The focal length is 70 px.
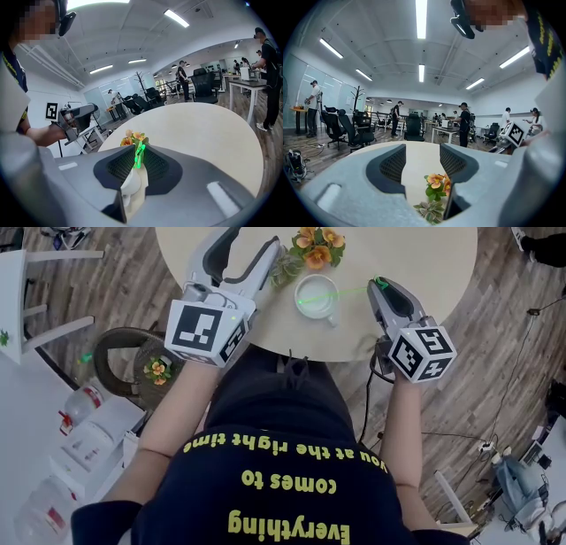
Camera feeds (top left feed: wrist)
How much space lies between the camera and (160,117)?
0.62 metres

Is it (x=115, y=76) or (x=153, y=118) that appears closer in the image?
(x=153, y=118)

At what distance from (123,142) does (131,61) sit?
4.20 meters

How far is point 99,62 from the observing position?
291.5cm

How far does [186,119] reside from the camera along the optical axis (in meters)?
0.45

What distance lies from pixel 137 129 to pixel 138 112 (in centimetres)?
193.7

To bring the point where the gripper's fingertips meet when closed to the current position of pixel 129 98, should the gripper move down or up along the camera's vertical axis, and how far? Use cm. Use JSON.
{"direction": "up", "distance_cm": 51.7}

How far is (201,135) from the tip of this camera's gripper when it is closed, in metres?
0.39

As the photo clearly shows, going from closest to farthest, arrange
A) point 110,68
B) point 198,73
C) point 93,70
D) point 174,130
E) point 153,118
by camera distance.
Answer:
point 174,130
point 153,118
point 198,73
point 93,70
point 110,68

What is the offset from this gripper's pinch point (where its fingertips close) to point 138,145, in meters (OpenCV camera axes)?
(-0.002, 0.050, 0.090)

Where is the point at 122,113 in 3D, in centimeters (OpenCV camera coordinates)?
(-110.3, 7.2, 376.5)

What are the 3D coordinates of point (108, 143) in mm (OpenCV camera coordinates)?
(-262, 253, 482)

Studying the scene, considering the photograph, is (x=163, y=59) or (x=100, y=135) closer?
(x=100, y=135)

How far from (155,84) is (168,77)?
4.342 ft

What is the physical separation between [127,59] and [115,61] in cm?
84.8

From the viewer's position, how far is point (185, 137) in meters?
0.33

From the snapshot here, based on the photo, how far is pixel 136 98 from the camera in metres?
2.10

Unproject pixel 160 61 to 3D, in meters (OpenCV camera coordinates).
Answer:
(1.326, -3.594, 3.965)

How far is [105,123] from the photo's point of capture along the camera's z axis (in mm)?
4032

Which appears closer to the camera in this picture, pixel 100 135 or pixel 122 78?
pixel 100 135

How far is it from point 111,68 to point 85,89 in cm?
222.9

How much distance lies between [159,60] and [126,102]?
4.18 meters

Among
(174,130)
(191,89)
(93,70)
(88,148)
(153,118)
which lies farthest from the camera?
(191,89)

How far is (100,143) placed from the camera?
1978 mm

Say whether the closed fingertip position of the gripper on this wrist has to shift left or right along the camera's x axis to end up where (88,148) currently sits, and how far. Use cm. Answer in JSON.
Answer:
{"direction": "left", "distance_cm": 185.8}

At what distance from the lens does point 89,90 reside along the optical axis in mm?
3553

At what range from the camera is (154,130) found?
1.611ft
